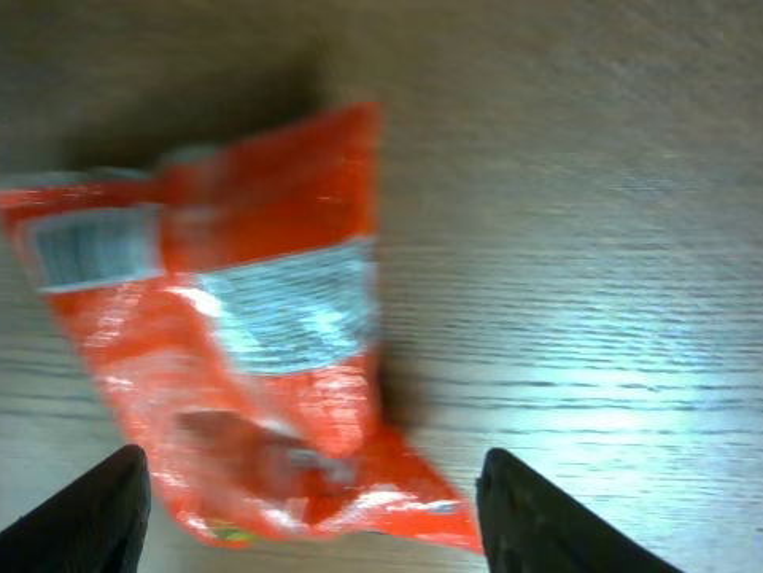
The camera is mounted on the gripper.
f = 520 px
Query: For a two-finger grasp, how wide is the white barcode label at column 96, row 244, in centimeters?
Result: 1.9 cm
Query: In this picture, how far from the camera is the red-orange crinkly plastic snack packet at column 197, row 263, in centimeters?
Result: 12.2 cm
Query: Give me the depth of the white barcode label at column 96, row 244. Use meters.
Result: 0.129 m
